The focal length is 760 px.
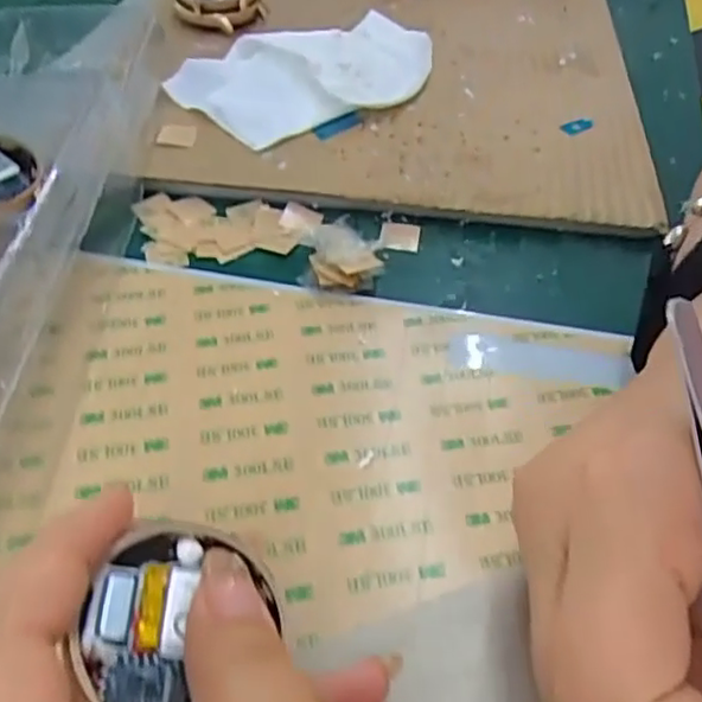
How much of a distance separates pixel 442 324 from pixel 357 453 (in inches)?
2.47

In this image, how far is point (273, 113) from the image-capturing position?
0.332 metres

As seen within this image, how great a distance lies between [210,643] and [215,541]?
2.9cm

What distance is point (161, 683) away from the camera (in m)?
0.150

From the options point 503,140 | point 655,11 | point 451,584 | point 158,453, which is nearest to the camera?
point 451,584

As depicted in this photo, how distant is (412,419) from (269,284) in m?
0.077

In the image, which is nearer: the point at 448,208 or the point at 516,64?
the point at 448,208

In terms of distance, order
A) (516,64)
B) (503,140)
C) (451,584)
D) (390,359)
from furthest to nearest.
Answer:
(516,64) > (503,140) > (390,359) > (451,584)

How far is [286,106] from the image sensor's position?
1.093ft

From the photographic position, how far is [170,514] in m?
0.218

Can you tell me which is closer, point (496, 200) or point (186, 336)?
point (186, 336)

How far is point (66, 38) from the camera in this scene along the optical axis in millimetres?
372

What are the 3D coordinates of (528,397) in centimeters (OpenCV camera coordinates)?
(5.8, 1.5, 24.7)

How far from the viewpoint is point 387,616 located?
19.9 cm

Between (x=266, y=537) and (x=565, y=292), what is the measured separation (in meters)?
0.143

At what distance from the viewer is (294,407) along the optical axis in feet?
0.792

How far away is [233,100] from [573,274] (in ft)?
0.552

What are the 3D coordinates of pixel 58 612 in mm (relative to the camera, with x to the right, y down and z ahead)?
(-51, 45, 136)

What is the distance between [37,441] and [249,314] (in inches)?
3.12

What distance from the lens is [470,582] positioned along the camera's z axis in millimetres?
204

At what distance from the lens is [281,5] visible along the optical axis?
447mm

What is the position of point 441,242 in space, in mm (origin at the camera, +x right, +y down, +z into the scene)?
(36, -43, 299)

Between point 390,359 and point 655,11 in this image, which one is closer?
point 390,359
